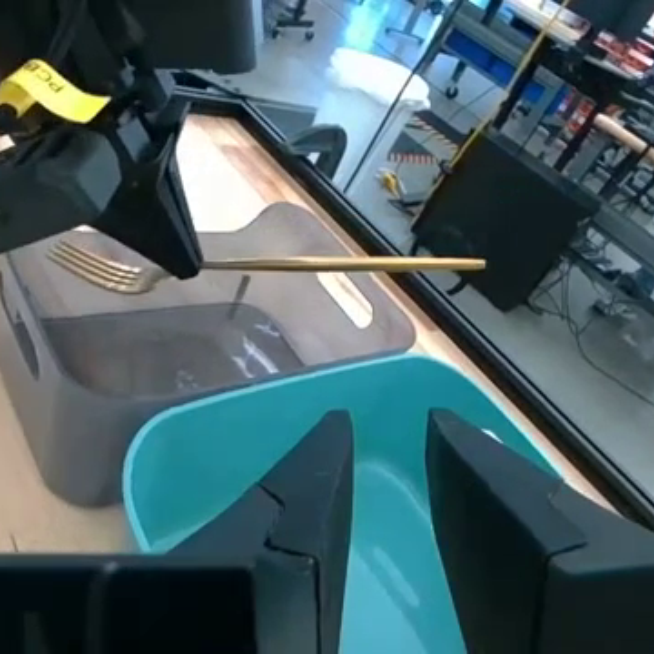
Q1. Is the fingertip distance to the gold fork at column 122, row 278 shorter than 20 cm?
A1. no

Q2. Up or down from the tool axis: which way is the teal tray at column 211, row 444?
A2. down

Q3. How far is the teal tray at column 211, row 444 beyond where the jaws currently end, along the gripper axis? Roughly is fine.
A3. 0.12 m

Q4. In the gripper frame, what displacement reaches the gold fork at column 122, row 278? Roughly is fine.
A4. left: 0.13 m, then down: 0.03 m, then forward: 0.20 m

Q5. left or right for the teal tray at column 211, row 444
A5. left

